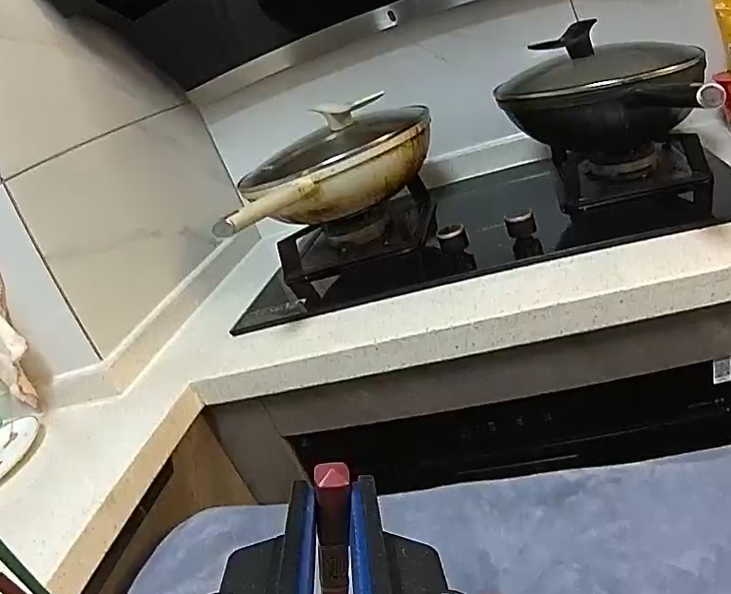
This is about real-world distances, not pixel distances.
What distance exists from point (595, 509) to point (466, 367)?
26.6 centimetres

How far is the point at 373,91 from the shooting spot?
1087mm

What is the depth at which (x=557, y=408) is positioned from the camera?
2.108ft

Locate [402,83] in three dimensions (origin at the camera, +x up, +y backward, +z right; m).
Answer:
(0.419, -1.067, 0.075)

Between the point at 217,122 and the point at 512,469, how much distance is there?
0.924 m

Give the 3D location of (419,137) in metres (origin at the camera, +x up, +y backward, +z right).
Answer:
(0.234, -0.815, 0.080)

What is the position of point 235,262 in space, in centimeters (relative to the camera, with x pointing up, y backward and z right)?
(7.3, -114.7, -26.4)

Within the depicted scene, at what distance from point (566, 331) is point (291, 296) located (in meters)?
0.420

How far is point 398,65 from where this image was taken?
3.453 feet

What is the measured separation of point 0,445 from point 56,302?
0.270 metres

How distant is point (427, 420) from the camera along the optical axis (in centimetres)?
69.1

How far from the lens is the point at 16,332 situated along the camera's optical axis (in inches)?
28.79

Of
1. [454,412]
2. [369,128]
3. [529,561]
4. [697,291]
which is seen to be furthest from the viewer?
[369,128]

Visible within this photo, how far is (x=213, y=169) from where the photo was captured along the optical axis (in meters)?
1.177

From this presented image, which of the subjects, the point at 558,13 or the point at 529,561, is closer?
the point at 529,561

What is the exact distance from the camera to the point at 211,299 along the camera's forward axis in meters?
1.008

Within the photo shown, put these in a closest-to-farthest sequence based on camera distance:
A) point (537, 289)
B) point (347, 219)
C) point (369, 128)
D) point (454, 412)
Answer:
1. point (537, 289)
2. point (454, 412)
3. point (369, 128)
4. point (347, 219)

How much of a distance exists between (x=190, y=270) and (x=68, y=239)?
0.288m

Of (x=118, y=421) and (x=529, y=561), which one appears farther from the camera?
(x=118, y=421)

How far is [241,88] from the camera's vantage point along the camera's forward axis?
43.10 inches

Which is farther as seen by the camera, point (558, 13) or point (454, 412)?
point (558, 13)

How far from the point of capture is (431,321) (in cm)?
63.4

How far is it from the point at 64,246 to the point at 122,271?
0.122 metres
